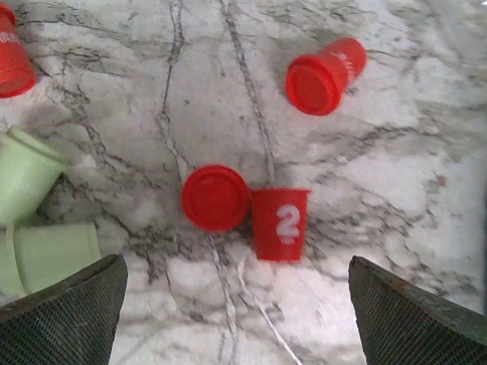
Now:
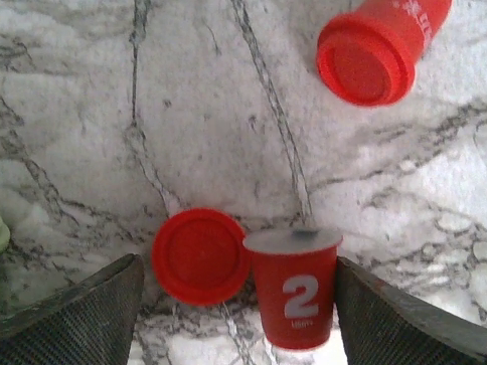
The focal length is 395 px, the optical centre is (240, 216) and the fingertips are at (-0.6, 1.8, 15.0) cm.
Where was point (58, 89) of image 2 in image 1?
[116, 84]
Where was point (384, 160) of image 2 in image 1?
[327, 154]
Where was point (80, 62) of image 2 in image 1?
[134, 70]
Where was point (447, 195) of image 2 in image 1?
[367, 181]
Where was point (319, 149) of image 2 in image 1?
[284, 142]
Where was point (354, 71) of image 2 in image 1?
[308, 90]
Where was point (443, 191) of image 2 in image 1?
[365, 178]
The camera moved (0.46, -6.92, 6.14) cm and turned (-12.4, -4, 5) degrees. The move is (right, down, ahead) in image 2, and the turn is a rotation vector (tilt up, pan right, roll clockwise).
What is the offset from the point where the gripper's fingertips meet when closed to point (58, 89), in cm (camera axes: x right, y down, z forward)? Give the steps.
In image 1: (116, 84)
Lens distortion: small
With the camera's turn undone = (116, 84) rotated by (12.4, 4, -5) degrees = (119, -4)
Shift in y = -4 - 89 = -93 px
Pixels from centre = -4 - 216 = -220 px
Depth = (focal length * move down - pixels from centre * move ahead) / shift = (395 * (-6.92) - (-220) * 6.14) / (-93) = (-2733.4 - (-1350.8)) / (-93) = -1382.6 / (-93) = 14.9 cm
Right of the camera = (x - centre x) * depth / focal length = (58 - 240) * 14.9 / 395 = -6.9 cm
Down from the camera = (y - centre y) * depth / focal length = (89 - 216) * 14.9 / 395 = -4.8 cm
From the fingertips = (right, down, depth) - fingertips = (-6.9, -4.8, 14.9) - (-0.6, 1.8, 15.0) = (-6.3, -6.6, -0.1) cm
Between the fingers? no
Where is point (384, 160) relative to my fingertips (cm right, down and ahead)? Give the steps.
In image 1: (327, 154)
Lens distortion: small
With the camera's turn undone = (327, 154) rotated by (12.4, 4, -5) degrees = (353, 50)
Shift in y = 50 - 160 = -110 px
Pixels from centre = 50 - 216 = -166 px
Depth = (focal length * move down - pixels from centre * move ahead) / shift = (395 * (-6.92) - (-166) * 6.14) / (-110) = (-2733.4 - (-1019.24)) / (-110) = -1714.16 / (-110) = 15.6 cm
Right of the camera = (x - centre x) * depth / focal length = (384 - 240) * 15.6 / 395 = 5.7 cm
Down from the camera = (y - centre y) * depth / focal length = (160 - 216) * 15.6 / 395 = -2.2 cm
From the fingertips = (right, down, depth) - fingertips = (5.7, -2.2, 15.6) - (-0.6, 1.8, 15.0) = (6.3, -4.0, 0.6) cm
Between the fingers? no
